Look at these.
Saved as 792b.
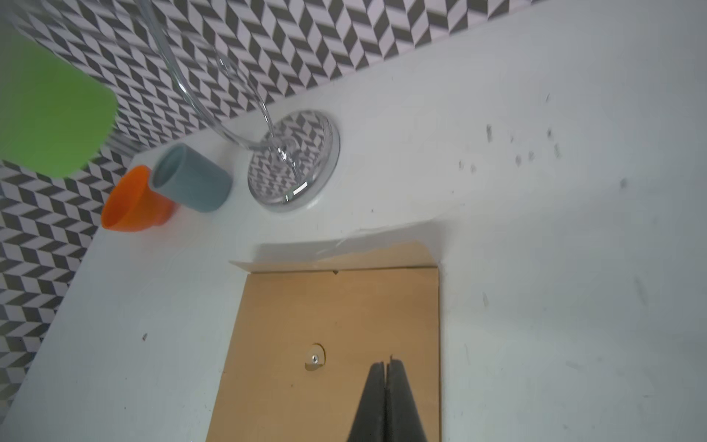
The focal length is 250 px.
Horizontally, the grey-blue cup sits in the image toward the left.
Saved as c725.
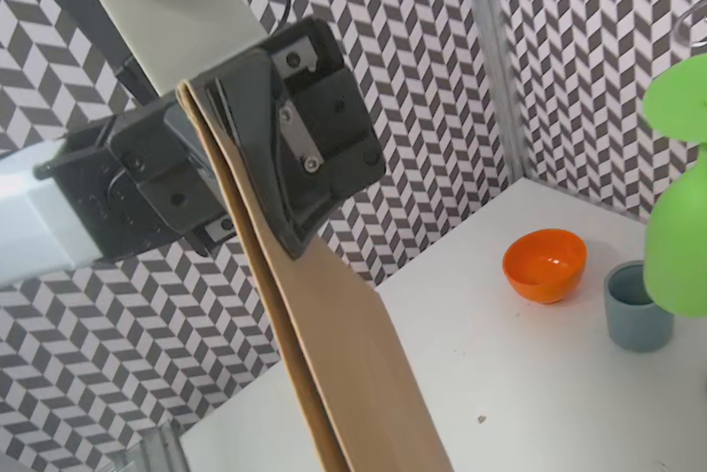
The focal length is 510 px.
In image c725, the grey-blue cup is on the right.
